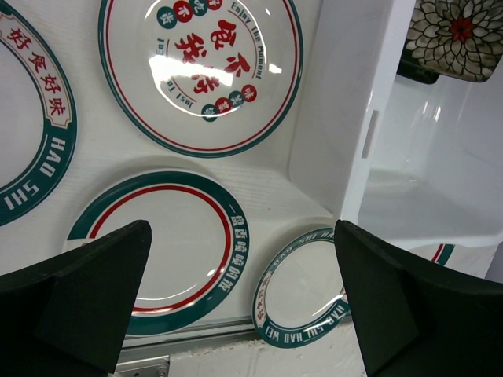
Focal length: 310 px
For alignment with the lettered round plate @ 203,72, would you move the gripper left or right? left
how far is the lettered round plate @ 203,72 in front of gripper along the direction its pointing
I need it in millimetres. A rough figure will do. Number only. 203
